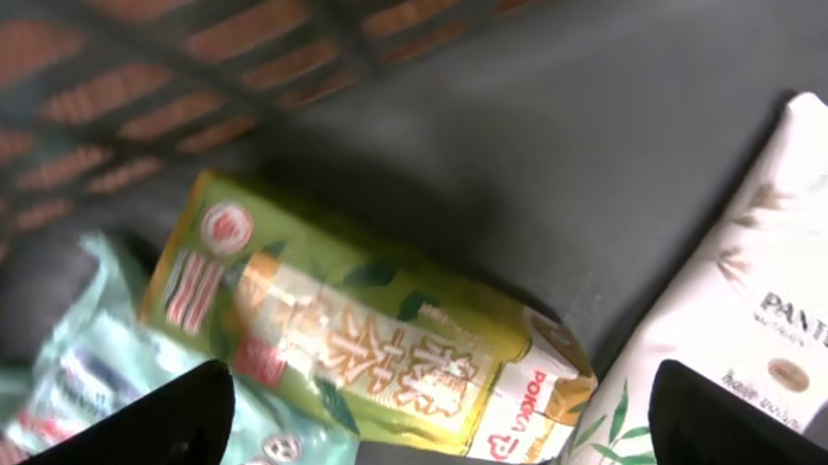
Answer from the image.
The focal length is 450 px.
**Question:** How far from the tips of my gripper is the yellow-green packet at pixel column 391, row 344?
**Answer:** about 3.7 centimetres

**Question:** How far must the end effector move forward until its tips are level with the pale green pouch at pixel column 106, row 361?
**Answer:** about 4.7 centimetres

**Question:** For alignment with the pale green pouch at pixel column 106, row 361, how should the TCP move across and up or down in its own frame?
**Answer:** left by 11.2 centimetres, down by 3.8 centimetres

